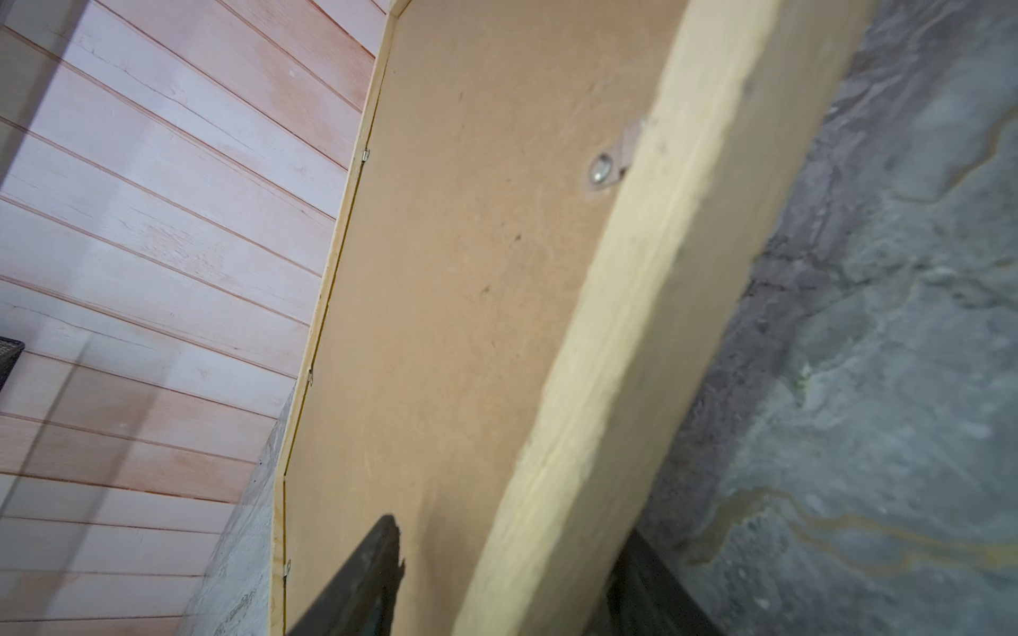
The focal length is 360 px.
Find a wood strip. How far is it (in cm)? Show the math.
Location: (97, 43)
Edge pixels: (168, 121), (197, 71)
Span in the image = √((197 − 168)² + (121 − 71)²) = 58 px
Real span ≈ 6.2 cm
Depth = focal length × real span ÷ span in the image = 360 × 6.2 ÷ 58 = 38.5 cm
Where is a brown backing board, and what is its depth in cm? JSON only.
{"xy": [517, 85], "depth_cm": 10.0}
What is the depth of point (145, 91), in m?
0.39
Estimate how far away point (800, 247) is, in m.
0.11
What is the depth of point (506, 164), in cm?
9.6
